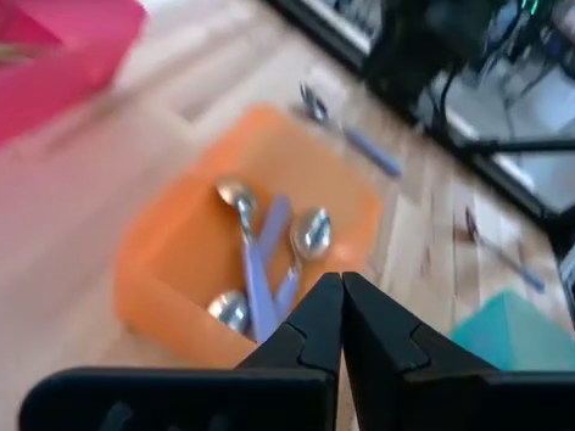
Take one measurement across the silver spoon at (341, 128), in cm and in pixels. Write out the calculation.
Real size ≈ 15.9 cm
Opposite edges: (301, 94), (398, 177)
Apparent size = √((398 − 301)² + (177 − 94)²) = 128 px
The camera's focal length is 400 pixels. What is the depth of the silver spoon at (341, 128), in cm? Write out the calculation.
Distance from the camera = focal length × real size / apparent size = 400 × 15.9 / 128 = 49.7 cm
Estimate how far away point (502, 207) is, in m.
0.646
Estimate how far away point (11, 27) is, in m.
0.294
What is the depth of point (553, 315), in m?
0.524
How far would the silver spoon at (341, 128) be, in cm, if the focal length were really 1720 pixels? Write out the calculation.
Distance from the camera = focal length × real size / apparent size = 1720 × 15.9 / 128 = 213.7 cm
